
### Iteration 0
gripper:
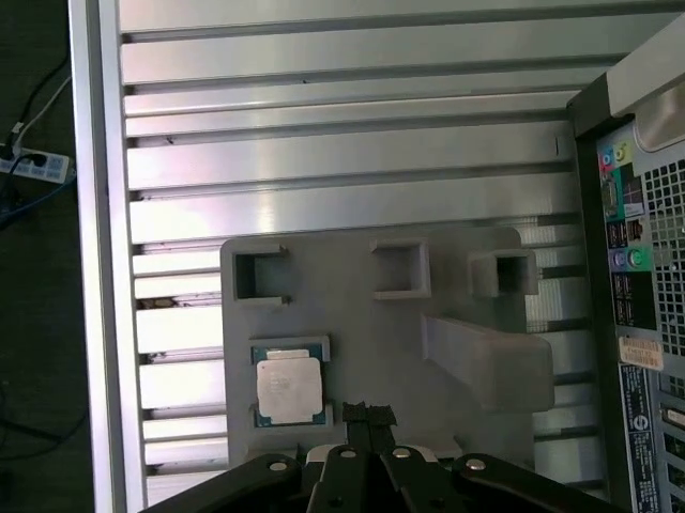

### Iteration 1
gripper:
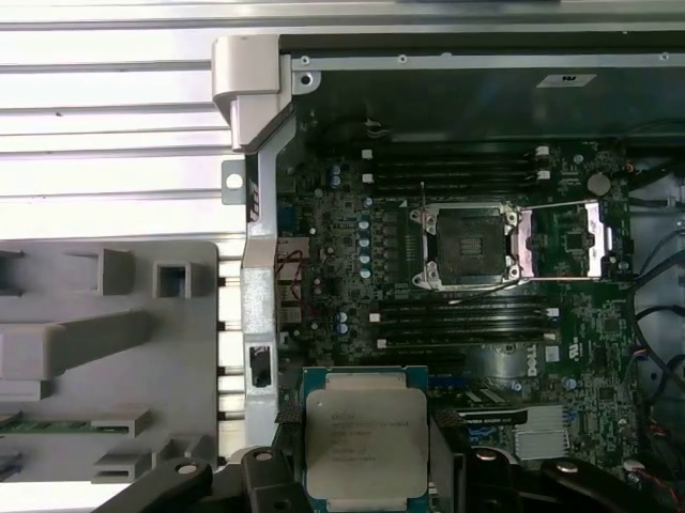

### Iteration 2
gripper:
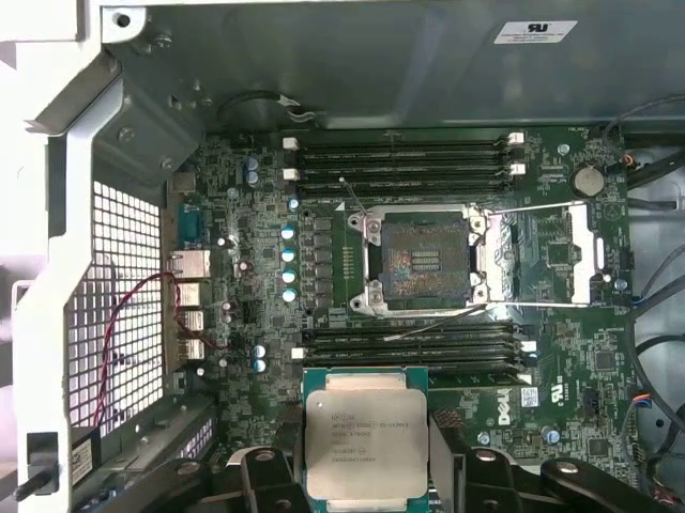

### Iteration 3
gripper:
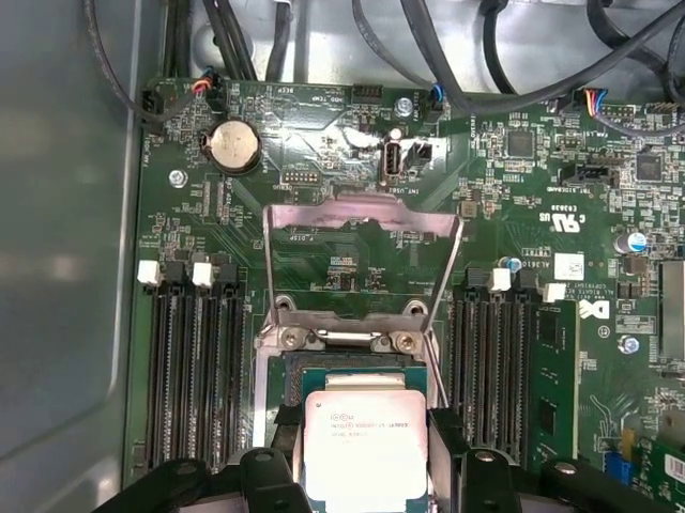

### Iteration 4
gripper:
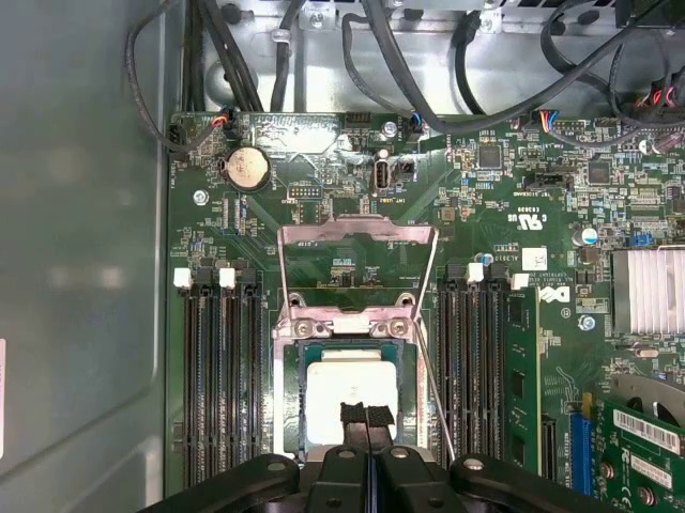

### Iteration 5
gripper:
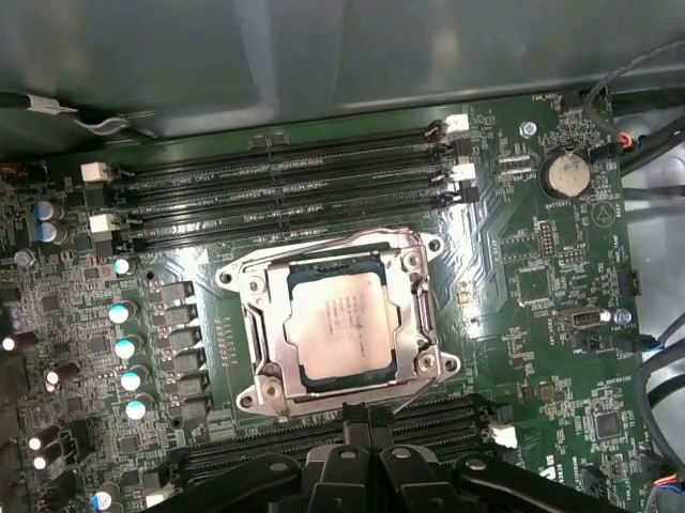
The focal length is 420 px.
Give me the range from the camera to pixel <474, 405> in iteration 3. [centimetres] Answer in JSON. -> {"value_cm": 17.7}
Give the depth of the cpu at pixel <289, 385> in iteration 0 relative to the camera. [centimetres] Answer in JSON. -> {"value_cm": 28.5}
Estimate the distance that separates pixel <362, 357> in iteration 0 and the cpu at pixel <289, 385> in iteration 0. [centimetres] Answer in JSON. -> {"value_cm": 5.5}
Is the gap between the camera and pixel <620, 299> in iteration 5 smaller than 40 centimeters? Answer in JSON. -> {"value": true}
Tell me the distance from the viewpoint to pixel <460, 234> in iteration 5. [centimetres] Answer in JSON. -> {"value_cm": 19.6}
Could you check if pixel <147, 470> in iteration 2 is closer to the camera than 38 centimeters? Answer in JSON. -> {"value": true}
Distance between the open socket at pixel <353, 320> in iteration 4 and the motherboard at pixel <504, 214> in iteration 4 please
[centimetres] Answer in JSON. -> {"value_cm": 9.5}
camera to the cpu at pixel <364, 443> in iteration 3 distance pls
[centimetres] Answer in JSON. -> {"value_cm": 14.4}
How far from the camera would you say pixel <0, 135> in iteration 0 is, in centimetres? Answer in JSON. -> {"value_cm": 113.6}
